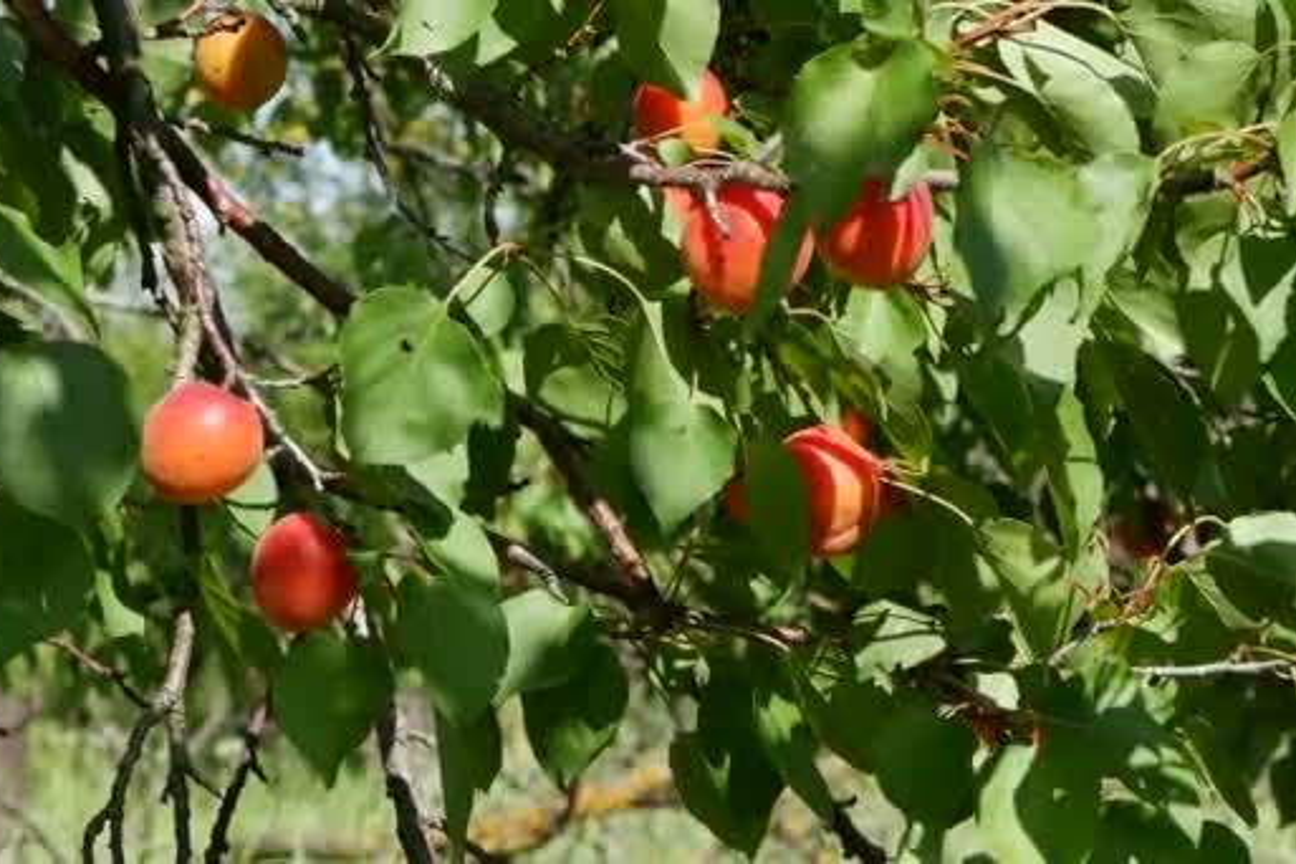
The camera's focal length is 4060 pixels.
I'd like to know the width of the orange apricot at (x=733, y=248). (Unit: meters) about 0.04 meters
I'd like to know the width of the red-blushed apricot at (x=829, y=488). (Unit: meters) about 0.04 meters
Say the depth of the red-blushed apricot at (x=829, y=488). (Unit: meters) about 1.40 meters
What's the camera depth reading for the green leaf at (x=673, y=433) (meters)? about 1.32 meters
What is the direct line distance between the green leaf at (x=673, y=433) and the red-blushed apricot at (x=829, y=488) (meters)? about 0.10 meters
